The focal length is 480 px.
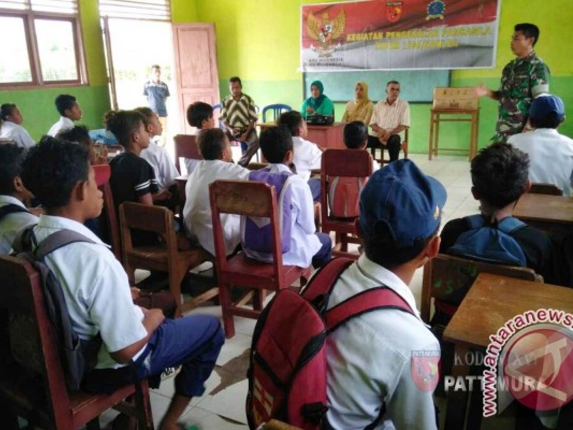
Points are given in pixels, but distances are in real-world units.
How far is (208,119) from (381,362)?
10.7 ft

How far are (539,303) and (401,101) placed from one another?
4.75 m

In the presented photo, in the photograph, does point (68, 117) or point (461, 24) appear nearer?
point (68, 117)

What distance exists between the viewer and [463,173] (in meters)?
5.84

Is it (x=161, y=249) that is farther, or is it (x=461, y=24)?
(x=461, y=24)

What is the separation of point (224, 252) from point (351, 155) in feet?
3.36

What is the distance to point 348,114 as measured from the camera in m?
5.87

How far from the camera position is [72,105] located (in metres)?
4.57

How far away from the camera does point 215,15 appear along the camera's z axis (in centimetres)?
842

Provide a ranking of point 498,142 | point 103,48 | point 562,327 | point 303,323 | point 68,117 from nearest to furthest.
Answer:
1. point 303,323
2. point 562,327
3. point 498,142
4. point 68,117
5. point 103,48

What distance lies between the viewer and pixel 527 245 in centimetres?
160

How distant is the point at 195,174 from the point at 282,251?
66 cm

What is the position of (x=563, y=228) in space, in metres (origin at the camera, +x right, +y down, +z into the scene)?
(1.20, 0.06, 2.08)

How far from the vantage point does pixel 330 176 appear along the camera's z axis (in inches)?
120

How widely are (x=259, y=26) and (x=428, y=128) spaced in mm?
3332

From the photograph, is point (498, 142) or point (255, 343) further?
point (498, 142)

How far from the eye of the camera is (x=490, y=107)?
6.61 m

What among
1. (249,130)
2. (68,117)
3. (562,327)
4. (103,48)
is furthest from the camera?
(103,48)

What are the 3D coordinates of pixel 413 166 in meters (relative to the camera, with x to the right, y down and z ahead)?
(0.25, -0.10, 0.95)

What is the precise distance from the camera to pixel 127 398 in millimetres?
1763

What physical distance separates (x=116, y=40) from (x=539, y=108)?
31.2ft

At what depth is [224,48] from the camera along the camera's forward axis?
8.50 m

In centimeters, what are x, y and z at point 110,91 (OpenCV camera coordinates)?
(-265, -186, 720)
